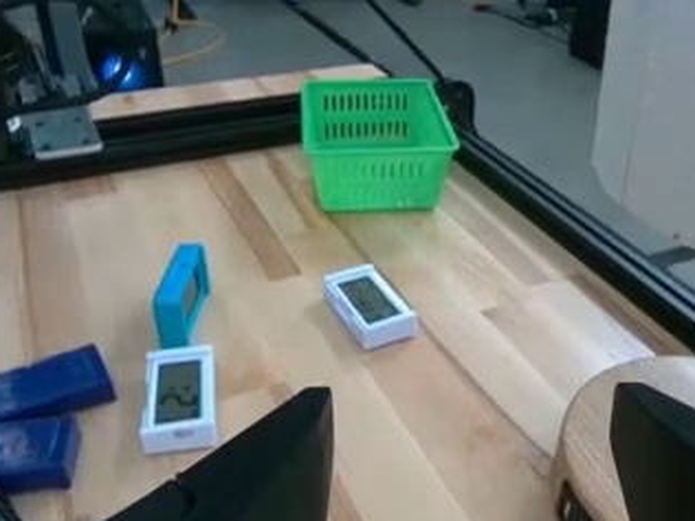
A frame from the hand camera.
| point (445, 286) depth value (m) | 0.472 |
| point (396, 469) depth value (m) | 0.344 |
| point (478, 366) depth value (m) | 0.405 |
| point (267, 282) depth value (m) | 0.480 |
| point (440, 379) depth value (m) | 0.397 |
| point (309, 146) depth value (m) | 0.544 |
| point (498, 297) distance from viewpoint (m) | 0.461 |
